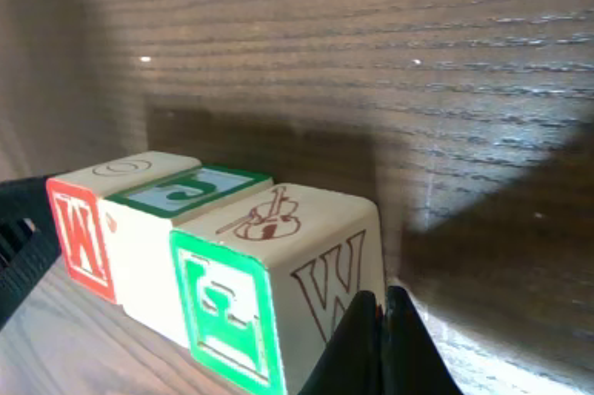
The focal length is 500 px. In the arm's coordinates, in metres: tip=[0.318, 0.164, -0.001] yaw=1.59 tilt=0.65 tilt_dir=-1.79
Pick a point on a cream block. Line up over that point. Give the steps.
Cream block: at (146, 277)
Spot straight below the gripper: (370, 331)
Offset right in the image ≈ -0.042 m
Offset up in the image ≈ 0.007 m
Image right, in the arm's axes = (cos(yaw), sin(yaw)) = (cos(1.59), sin(1.59)) = (-0.019, 1.000)
Image up, in the arm's axes = (-sin(yaw), cos(yaw)) = (-1.000, -0.019)
Move = offset right × image right + offset up × image up = -0.042 × (-0.019, 1.000) + 0.007 × (-1.000, -0.019) = (-0.006, -0.042) m
Goal = tip + move = (0.318, 0.164) + (-0.006, -0.042) = (0.312, 0.122) m
Distance to move = √((-0.006)² + (-0.042)²) = 0.042 m
Lined up before the move (within 0.02 m)? 0.042 ≥ 0.02, so no
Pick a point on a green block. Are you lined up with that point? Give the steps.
Green block: at (230, 305)
Spot straight below the gripper: (370, 331)
Offset right in the image ≈ -0.015 m
Offset up in the image ≈ 0.010 m
Image right, in the arm's axes = (cos(yaw), sin(yaw)) = (cos(1.59), sin(1.59)) = (-0.019, 1.000)
Image up, in the arm's axes = (-sin(yaw), cos(yaw)) = (-1.000, -0.019)
Move = offset right × image right + offset up × image up = -0.015 × (-0.019, 1.000) + 0.010 × (-1.000, -0.019) = (-0.010, -0.015) m
Goal = tip + move = (0.318, 0.164) + (-0.010, -0.015) = (0.308, 0.149) m
Distance to move = √((-0.010)² + (-0.015)²) = 0.018 m
Lined up (within 0.02 m)? 0.018 < 0.02, so yes
